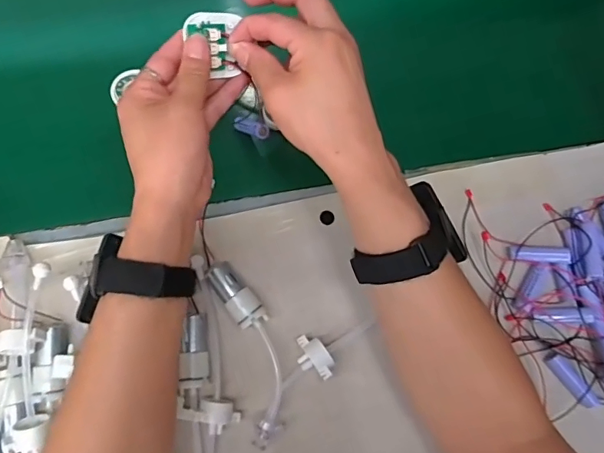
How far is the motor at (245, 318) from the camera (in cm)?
40.7
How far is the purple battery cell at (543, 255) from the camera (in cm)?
44.0
